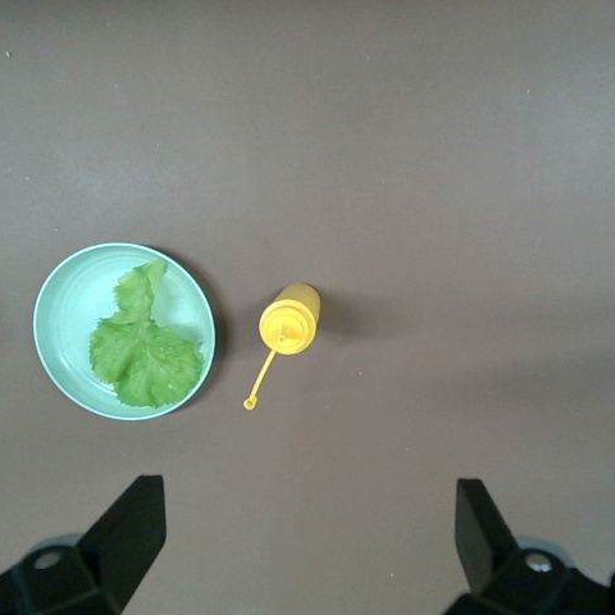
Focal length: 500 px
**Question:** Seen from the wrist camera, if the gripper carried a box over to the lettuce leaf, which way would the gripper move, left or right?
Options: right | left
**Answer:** left

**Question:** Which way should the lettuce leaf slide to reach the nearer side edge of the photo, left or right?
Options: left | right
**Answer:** left

